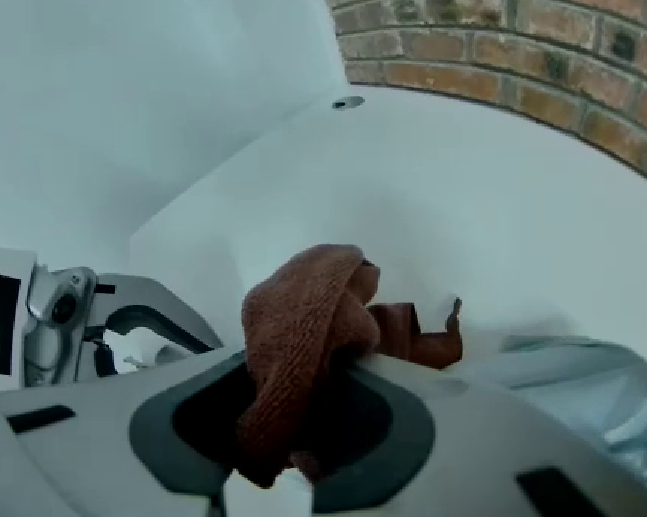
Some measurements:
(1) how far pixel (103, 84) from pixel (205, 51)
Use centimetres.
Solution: 21.0cm
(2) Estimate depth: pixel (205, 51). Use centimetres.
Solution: 28.0cm
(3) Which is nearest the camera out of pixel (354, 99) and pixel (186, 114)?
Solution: pixel (186, 114)
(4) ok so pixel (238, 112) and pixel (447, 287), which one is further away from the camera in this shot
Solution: pixel (238, 112)
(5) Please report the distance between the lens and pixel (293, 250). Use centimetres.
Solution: 23.9cm
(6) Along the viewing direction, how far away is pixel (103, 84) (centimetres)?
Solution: 22.4cm
